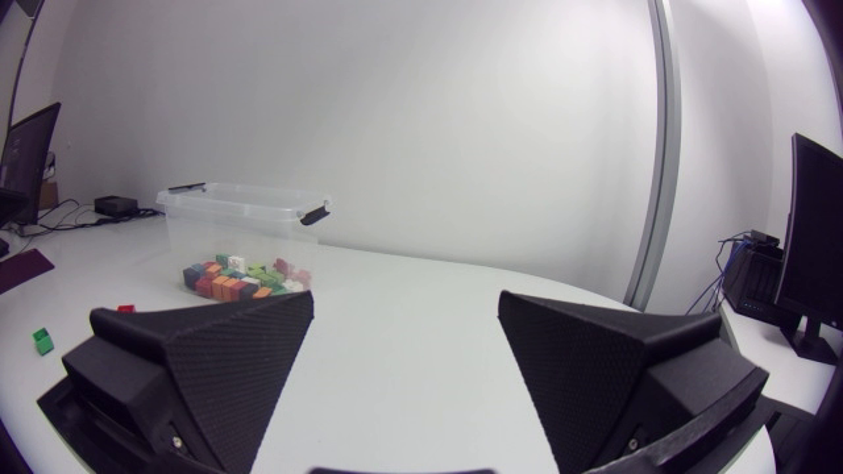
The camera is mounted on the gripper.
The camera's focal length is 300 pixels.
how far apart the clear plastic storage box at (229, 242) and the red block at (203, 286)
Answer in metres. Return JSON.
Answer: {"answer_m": 0.120}
